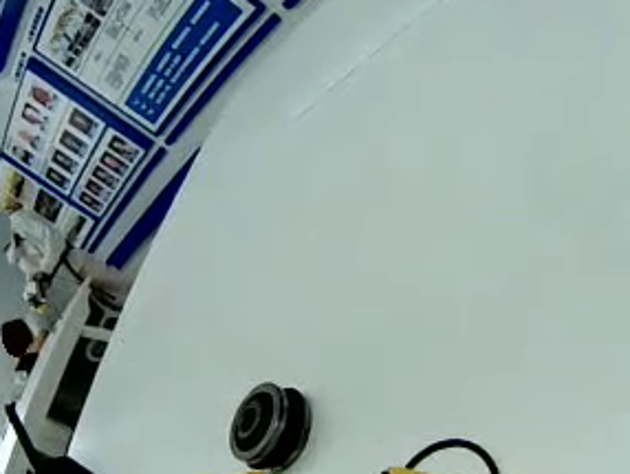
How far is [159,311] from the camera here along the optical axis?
0.548 meters

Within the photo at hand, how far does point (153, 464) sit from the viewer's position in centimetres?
31.9

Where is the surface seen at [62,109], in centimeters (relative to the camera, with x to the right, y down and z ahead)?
(-166.7, -85.7, 268.6)

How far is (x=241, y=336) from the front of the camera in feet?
1.046

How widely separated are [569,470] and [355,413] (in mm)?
100

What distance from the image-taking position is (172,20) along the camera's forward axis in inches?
86.84

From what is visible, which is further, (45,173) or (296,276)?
(45,173)

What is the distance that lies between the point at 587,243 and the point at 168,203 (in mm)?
3323

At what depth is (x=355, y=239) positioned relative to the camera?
27.1 cm

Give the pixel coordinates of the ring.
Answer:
(454, 459)

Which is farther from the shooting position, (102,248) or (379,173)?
(102,248)

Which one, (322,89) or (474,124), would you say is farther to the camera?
(322,89)

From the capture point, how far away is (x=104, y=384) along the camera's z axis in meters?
0.592

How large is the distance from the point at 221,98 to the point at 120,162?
950mm

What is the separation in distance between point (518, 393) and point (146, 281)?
2.230ft

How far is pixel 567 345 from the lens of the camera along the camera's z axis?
5.03 inches

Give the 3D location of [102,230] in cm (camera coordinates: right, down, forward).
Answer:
(-173.9, -6.5, 354.2)

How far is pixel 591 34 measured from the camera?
0.642 feet
